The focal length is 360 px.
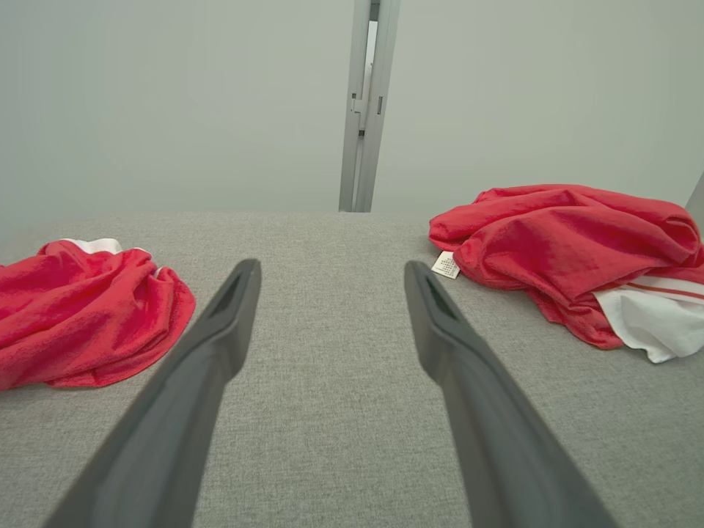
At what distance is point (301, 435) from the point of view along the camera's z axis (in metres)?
0.220

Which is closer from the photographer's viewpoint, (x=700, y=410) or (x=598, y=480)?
(x=598, y=480)

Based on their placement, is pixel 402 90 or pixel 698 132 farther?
pixel 698 132

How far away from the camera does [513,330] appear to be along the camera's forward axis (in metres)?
0.317

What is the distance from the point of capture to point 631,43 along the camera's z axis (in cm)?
79.9

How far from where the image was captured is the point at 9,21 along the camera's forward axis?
0.536 meters

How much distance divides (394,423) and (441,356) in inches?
6.72

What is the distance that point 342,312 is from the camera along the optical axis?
0.313m

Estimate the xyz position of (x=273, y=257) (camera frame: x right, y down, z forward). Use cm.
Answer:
(-8.4, -0.8, 38.0)

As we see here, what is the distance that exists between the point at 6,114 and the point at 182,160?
1.096ft

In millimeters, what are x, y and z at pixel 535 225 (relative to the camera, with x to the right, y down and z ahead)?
(159, -34, 323)

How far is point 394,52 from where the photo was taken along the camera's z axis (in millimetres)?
703

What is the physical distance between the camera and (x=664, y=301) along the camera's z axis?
1.007 feet

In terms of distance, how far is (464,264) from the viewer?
36.6 cm

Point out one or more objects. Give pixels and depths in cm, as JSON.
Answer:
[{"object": "garment", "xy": [578, 256], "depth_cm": 30.8}]

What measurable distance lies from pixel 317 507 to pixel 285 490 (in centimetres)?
1.9

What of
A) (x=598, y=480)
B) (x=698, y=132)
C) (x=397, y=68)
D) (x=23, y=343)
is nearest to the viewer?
(x=23, y=343)

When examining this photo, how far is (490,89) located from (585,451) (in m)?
0.753
